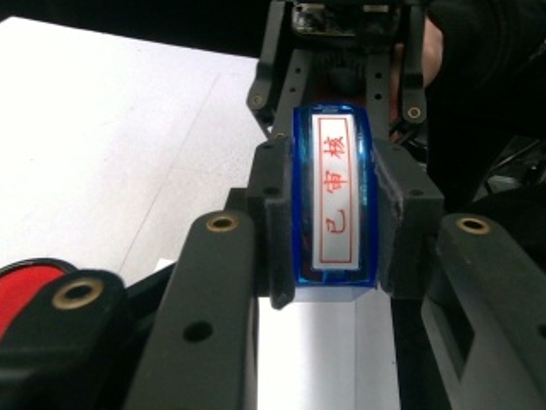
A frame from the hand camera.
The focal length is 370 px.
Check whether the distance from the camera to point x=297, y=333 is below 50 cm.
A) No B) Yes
B)
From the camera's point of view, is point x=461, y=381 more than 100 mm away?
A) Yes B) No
B)
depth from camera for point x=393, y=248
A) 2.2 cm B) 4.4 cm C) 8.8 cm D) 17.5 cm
C)
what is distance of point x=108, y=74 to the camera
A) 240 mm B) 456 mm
B)
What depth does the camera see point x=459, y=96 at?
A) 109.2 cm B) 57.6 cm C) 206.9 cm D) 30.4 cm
D)
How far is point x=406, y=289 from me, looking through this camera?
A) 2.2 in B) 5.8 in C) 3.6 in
C)
